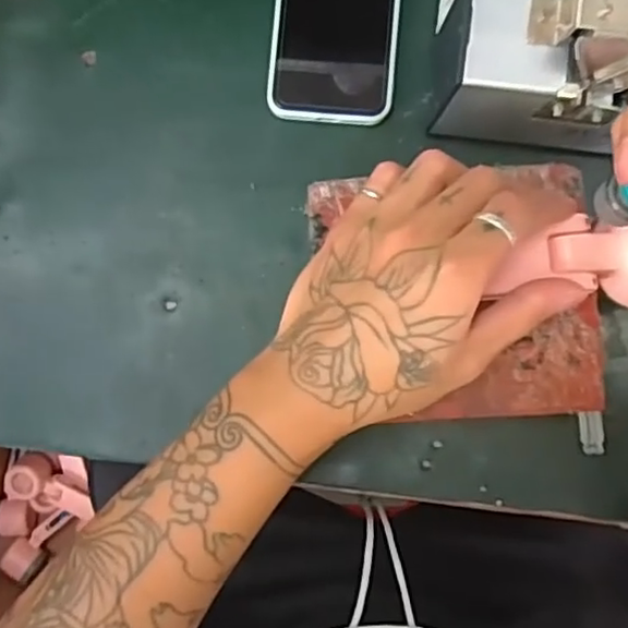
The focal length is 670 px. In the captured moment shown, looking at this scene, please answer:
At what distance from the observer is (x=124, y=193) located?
1.335ft

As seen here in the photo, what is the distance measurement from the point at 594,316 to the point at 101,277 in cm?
27.6

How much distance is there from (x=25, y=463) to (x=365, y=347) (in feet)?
2.749

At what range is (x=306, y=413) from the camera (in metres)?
0.314

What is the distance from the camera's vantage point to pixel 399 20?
1.334ft

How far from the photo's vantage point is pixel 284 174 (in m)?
0.405

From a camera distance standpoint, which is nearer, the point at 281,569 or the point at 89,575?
the point at 89,575

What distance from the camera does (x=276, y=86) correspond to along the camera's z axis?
400mm

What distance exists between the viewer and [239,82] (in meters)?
0.405

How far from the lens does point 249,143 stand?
405mm

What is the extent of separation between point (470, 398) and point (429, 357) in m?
0.072

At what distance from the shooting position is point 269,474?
12.54 inches

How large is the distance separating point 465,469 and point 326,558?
268mm

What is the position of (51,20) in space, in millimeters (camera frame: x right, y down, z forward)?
(-165, -185, 401)

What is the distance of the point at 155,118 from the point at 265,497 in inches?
9.38

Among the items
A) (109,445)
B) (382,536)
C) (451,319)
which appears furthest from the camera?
(382,536)

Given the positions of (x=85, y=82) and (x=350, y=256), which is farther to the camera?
(x=85, y=82)

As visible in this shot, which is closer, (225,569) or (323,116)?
(225,569)

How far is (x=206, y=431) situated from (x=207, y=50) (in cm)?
23.7

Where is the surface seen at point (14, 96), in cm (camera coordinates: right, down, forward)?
(-18.9, -13.7, 40.1)

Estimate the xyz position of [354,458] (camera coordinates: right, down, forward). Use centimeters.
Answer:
(2.2, 8.3, 39.9)

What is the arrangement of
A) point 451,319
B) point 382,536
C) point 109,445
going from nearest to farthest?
1. point 451,319
2. point 109,445
3. point 382,536

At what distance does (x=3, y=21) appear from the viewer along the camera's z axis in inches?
15.72
